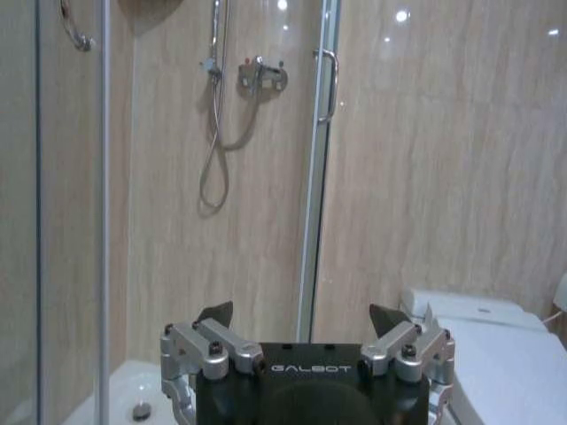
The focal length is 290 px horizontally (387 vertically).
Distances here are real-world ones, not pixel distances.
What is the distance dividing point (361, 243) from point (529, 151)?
0.770 m

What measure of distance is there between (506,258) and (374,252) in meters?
0.576

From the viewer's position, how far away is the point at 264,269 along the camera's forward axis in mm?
1314

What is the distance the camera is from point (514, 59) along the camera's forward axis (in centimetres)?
122.2

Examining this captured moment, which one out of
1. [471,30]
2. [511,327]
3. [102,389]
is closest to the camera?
[102,389]

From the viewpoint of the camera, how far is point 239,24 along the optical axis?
1.254 m

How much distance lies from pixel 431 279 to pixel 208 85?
118.1 cm

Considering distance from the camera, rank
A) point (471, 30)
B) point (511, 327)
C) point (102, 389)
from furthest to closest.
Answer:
point (471, 30) > point (511, 327) > point (102, 389)

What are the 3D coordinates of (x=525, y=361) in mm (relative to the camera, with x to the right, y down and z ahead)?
(717, 336, 879)

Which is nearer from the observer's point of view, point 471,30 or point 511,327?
point 511,327

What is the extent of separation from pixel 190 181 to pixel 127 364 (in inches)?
28.19

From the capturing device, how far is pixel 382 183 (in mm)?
1275

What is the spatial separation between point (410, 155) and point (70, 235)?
4.426 feet

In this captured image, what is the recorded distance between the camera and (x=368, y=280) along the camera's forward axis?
4.280 feet

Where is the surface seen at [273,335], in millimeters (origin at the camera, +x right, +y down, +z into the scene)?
(-76, 415, 1327)

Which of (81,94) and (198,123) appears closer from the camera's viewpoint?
(81,94)

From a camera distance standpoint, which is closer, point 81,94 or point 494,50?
point 81,94

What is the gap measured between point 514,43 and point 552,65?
0.554ft

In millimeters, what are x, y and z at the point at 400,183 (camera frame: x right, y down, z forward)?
(488, -102, 1272)

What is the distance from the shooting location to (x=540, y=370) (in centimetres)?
86.0

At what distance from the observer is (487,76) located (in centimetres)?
123.2

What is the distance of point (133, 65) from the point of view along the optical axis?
1.273m

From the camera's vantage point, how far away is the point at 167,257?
132.8cm
